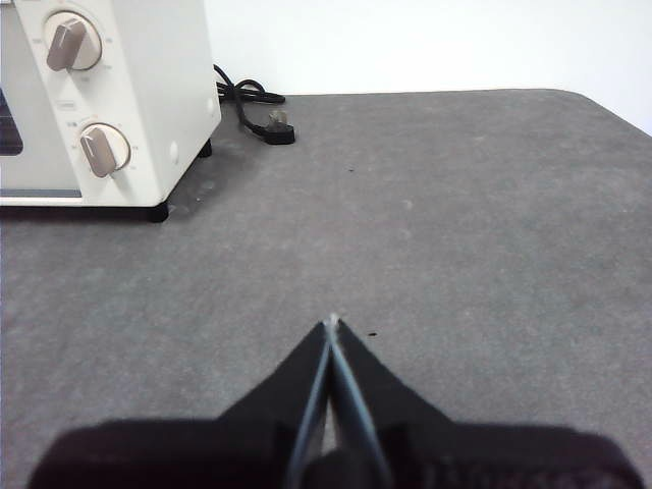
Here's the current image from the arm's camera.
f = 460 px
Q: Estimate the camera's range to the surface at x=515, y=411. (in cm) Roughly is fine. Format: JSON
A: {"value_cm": 24}
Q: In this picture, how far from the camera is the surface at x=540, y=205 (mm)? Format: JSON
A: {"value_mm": 424}
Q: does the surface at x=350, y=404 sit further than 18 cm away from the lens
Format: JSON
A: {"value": false}
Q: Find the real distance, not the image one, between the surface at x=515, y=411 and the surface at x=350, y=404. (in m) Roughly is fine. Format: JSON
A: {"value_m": 0.19}
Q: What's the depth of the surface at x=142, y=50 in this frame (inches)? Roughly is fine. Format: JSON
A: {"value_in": 13}
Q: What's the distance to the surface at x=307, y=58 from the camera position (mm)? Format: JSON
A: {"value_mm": 699}
